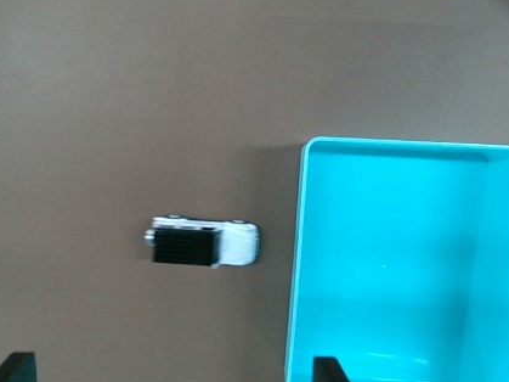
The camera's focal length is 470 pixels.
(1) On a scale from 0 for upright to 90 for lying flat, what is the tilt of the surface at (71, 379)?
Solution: ~90 deg
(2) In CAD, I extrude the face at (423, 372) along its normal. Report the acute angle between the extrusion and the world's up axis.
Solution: ~1 deg
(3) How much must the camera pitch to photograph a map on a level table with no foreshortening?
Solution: ~8 deg
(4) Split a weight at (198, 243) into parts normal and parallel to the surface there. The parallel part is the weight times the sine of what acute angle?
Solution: ~7 deg
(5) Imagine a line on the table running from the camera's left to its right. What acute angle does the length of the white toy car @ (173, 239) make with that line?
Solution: ~3 deg
